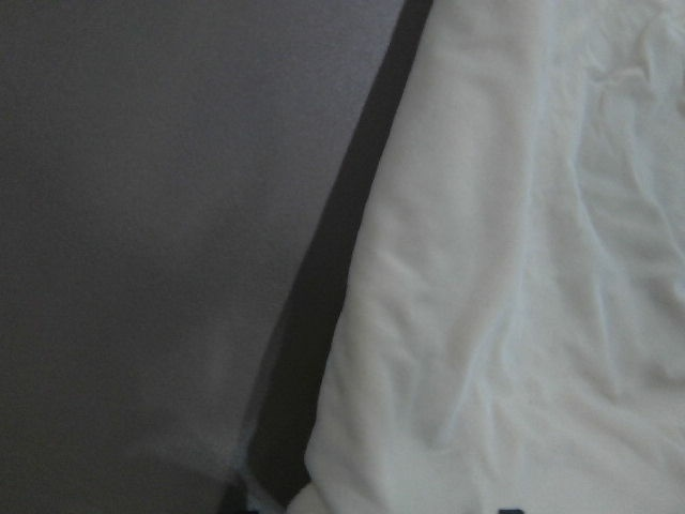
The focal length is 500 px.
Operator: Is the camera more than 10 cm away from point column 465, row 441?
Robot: Yes
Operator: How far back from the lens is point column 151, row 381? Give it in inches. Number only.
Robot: 5.0
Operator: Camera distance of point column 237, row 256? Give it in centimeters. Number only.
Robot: 13.5
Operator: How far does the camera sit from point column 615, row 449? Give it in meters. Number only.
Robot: 0.212
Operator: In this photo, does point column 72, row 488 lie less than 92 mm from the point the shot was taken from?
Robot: No
